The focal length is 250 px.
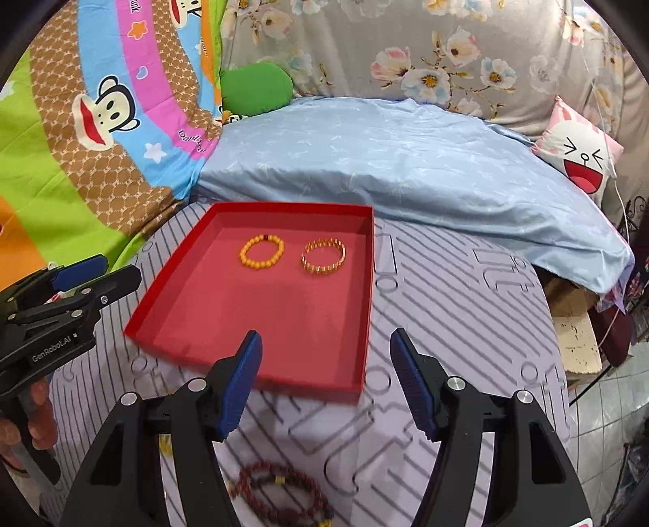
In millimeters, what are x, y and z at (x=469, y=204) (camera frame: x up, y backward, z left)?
(126, -393, -262)

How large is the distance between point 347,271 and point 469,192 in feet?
0.966

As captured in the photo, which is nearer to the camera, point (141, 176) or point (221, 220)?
point (221, 220)

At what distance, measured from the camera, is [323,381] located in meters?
0.212

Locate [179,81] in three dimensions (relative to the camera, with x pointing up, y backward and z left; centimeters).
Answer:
(56.6, -48.1, 43.3)

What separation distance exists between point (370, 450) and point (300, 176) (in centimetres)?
44.1

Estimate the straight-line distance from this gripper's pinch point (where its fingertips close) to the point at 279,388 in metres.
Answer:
0.092

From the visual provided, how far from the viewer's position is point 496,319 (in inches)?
9.50

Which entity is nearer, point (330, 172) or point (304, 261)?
point (304, 261)

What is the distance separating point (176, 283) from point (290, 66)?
1.127 metres

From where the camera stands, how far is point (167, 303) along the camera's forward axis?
0.864 ft

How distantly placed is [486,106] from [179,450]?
51.39 inches

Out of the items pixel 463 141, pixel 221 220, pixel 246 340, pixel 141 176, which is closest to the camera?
pixel 246 340

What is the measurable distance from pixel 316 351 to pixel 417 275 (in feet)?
0.507

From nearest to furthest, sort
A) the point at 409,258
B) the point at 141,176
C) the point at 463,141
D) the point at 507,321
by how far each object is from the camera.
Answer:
the point at 507,321
the point at 409,258
the point at 141,176
the point at 463,141

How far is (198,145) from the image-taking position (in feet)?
1.775

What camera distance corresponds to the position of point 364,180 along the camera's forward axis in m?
0.425

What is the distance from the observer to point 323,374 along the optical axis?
0.710ft

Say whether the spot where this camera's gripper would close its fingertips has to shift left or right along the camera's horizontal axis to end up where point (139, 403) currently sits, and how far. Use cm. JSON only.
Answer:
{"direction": "left", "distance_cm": 6.3}

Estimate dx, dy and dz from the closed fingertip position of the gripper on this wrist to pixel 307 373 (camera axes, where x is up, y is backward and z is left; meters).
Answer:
(-0.056, -0.089, 0.018)

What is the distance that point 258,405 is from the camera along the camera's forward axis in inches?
7.77

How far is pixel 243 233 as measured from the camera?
1.201 feet

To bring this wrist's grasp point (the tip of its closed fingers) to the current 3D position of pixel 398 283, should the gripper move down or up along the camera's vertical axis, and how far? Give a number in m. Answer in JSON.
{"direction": "up", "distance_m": 0.024}

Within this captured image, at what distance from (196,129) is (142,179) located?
256 mm

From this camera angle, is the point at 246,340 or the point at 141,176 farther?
the point at 141,176

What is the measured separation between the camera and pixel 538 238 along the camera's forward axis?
1.207 feet

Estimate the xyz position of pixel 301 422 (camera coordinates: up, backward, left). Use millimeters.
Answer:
(-127, -187, 21)
